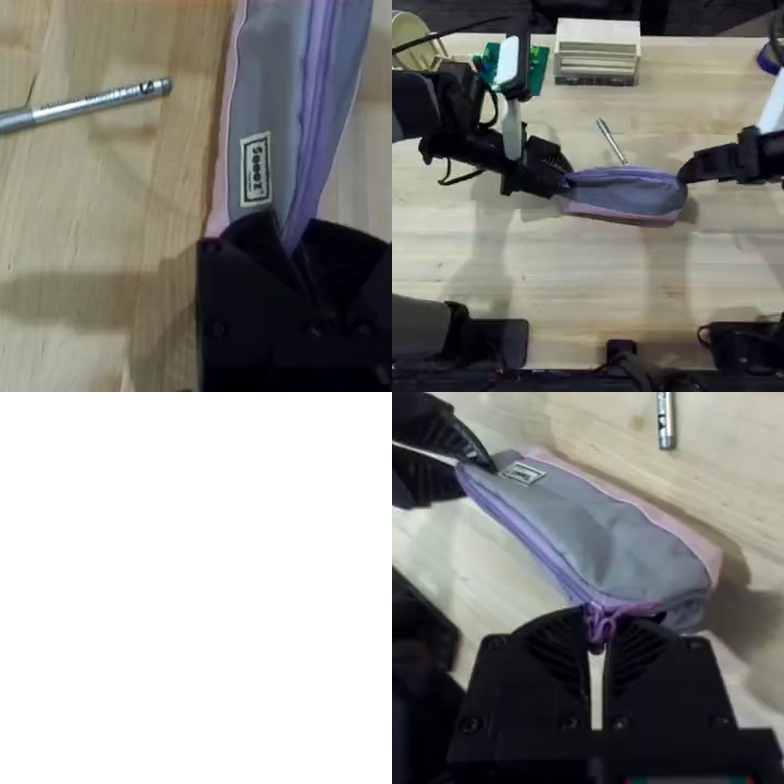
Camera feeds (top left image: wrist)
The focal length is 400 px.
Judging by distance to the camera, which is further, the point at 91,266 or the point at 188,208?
the point at 188,208

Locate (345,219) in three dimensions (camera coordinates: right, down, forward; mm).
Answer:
(108, 17, 288)

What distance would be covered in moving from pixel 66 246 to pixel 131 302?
53 millimetres

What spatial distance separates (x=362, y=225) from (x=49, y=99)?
0.240 meters

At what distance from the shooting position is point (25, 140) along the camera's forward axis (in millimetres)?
264

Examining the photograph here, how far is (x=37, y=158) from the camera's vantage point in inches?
10.28

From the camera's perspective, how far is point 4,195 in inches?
9.84

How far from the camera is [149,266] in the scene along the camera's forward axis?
25.2 cm

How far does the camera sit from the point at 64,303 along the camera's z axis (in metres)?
0.237

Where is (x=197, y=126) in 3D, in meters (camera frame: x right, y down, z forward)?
(0.001, -0.050, 0.290)

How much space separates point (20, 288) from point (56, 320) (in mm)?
30

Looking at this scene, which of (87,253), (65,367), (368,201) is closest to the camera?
(65,367)

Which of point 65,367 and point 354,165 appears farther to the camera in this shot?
point 354,165

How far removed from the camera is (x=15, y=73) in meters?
0.277

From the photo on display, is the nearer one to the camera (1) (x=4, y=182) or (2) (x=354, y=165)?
(1) (x=4, y=182)

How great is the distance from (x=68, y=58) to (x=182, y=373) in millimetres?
229

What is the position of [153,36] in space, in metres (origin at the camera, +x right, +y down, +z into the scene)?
(-0.032, -0.123, 0.307)

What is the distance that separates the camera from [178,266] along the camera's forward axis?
0.838 ft

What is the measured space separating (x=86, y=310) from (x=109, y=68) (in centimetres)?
17.1

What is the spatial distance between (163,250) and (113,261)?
0.032 metres

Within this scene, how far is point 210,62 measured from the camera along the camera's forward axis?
309 mm

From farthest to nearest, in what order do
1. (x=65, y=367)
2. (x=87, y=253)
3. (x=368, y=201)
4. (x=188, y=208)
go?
(x=368, y=201)
(x=188, y=208)
(x=87, y=253)
(x=65, y=367)

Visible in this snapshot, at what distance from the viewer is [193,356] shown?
9.48 inches
